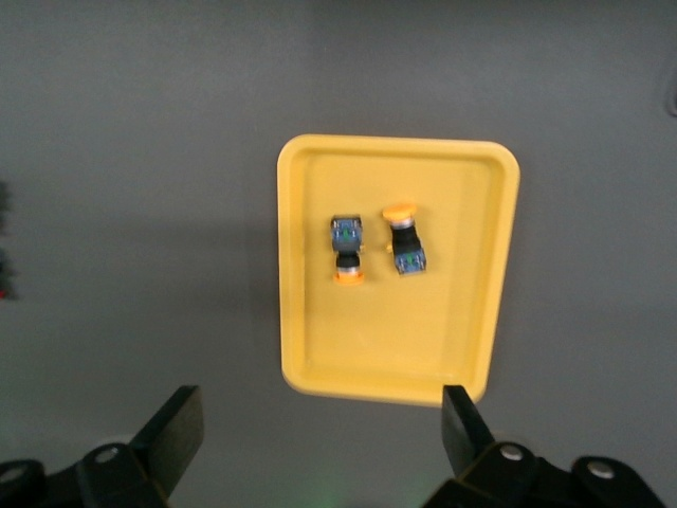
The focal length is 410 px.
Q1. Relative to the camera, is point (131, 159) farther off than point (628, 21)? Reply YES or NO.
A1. YES.

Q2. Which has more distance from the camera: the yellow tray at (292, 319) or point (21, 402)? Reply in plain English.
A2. In terms of distance to the camera, between point (21, 402) and the yellow tray at (292, 319) the larger belongs to point (21, 402).

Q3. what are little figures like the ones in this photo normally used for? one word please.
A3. playing

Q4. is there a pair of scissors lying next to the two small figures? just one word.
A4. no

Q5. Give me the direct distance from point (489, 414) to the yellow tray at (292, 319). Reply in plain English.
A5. The vector from point (489, 414) to the yellow tray at (292, 319) has a length of 304 millimetres.

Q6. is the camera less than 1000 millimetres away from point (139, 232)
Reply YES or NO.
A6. YES.

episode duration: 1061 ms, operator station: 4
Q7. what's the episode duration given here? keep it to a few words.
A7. 1061 ms

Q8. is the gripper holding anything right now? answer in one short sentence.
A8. no, the gripper is open and isn't holding anything.

